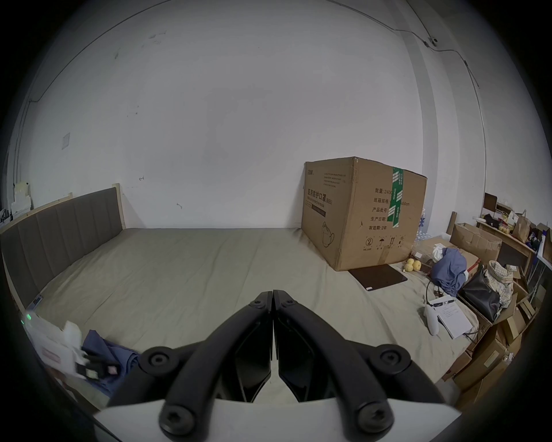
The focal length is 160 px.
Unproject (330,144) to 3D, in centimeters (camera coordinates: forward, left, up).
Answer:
(110.0, -40.6, 58.2)

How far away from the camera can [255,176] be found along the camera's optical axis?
1.10m

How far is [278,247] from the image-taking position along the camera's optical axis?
899 millimetres

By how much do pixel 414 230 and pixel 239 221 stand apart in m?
1.15

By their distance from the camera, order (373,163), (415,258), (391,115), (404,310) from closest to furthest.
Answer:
(404,310) → (373,163) → (415,258) → (391,115)

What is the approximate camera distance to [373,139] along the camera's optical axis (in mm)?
1124

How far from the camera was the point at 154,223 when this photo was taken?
1.07m

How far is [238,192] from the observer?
3.665ft

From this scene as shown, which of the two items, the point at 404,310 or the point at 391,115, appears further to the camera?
the point at 391,115

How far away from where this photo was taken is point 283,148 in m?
1.07

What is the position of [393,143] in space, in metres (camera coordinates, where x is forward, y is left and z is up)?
(1.157, -1.094, 0.724)

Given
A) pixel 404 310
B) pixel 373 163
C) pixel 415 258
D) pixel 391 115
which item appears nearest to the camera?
pixel 404 310

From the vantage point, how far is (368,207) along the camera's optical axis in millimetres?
616

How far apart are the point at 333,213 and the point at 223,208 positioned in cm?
75.7

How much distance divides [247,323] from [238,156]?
1.12 meters

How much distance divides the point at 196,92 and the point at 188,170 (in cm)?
58.9

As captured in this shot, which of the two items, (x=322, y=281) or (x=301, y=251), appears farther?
(x=301, y=251)

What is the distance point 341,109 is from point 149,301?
1.60 metres

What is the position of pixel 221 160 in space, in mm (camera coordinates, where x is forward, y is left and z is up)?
(1033, 374, 416)

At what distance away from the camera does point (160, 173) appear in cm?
97.7

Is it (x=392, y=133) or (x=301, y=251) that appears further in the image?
(x=392, y=133)

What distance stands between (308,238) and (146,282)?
3.021 feet

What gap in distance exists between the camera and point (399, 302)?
1.484 ft
